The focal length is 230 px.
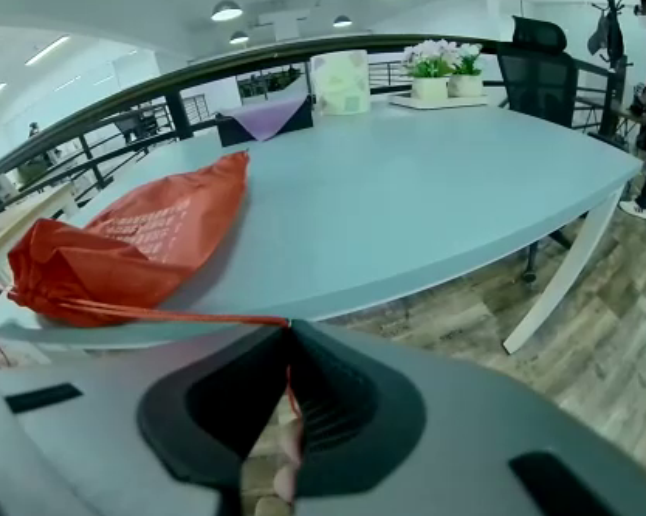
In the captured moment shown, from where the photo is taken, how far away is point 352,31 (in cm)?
439.4

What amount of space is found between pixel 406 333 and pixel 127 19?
4611mm

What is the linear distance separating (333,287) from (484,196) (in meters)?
0.196

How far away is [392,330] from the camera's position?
932 mm

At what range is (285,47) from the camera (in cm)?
62.6

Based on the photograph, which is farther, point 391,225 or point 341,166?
point 341,166

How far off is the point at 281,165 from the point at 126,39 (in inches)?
160.68

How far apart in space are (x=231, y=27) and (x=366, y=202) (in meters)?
6.745

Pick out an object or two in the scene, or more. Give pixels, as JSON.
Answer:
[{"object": "bag", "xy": [135, 233]}]

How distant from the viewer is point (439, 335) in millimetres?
889

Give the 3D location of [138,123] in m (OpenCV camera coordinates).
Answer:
(-2.883, -2.000, 2.563)

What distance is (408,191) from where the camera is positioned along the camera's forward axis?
9.77 inches

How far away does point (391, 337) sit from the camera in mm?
914

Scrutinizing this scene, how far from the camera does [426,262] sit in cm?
17.1

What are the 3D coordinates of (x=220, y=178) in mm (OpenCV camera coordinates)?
(-126, -95, 257)

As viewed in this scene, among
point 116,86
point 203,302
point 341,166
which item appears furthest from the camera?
point 116,86

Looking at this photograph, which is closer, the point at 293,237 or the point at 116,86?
the point at 293,237

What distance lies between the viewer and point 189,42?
139.25 inches
